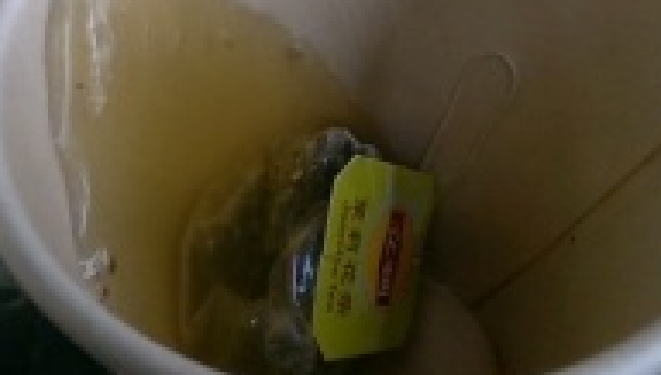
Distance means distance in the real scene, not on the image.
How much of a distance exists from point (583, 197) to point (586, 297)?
13 millimetres

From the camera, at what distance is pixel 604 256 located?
0.094 m

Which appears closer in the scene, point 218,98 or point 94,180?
point 94,180

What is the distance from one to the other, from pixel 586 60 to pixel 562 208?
22 mm

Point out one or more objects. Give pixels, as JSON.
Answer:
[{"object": "wet teabag", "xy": [311, 266]}, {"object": "cup", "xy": [394, 180]}]

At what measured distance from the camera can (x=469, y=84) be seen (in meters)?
0.117

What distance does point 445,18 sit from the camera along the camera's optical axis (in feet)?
0.367

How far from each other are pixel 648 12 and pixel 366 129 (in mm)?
61

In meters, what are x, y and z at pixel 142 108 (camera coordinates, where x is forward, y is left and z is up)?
(0.092, 0.024, 0.010)

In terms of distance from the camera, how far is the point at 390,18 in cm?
11.6

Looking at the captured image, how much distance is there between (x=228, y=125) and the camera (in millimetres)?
114

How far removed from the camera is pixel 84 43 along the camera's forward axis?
82 mm

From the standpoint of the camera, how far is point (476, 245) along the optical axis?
0.455ft

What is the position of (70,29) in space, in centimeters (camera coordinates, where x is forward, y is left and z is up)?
(7.9, 2.8, 1.7)

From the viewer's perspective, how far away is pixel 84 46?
82 millimetres

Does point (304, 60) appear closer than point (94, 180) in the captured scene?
No

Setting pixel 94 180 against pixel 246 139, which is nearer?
pixel 94 180

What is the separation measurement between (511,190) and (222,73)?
1.95 inches
